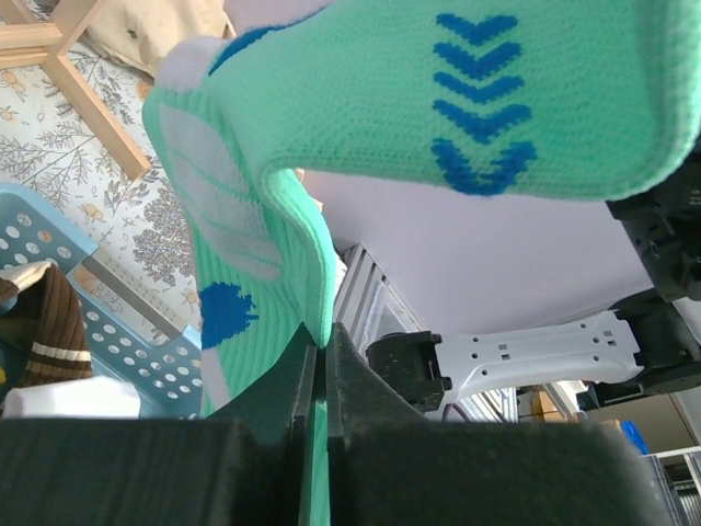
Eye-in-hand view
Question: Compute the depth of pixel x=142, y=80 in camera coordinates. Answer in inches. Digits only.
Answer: 20.6

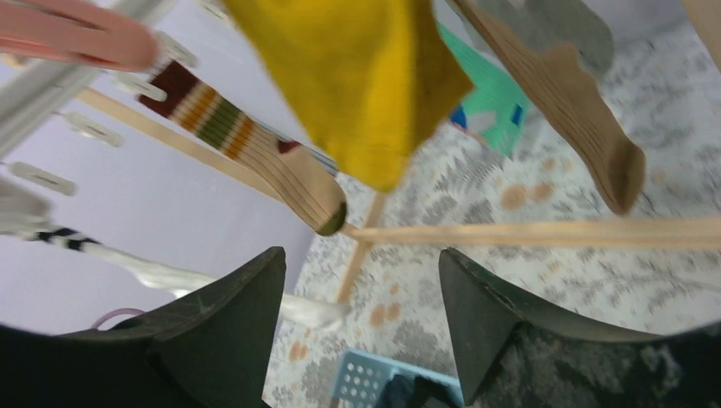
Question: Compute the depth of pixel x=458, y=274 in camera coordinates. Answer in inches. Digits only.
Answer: 4.7

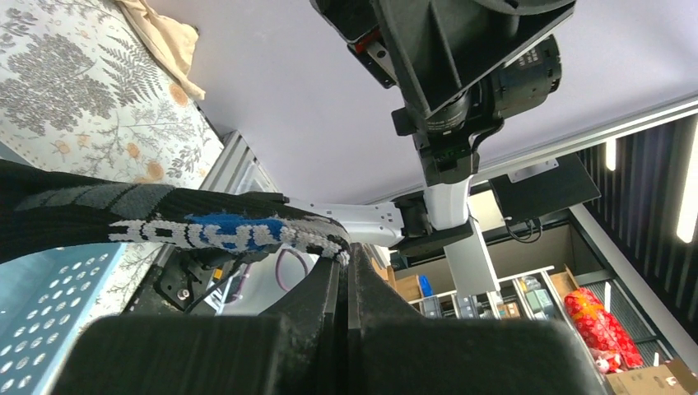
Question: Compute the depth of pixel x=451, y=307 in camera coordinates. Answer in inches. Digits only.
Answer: 162.5

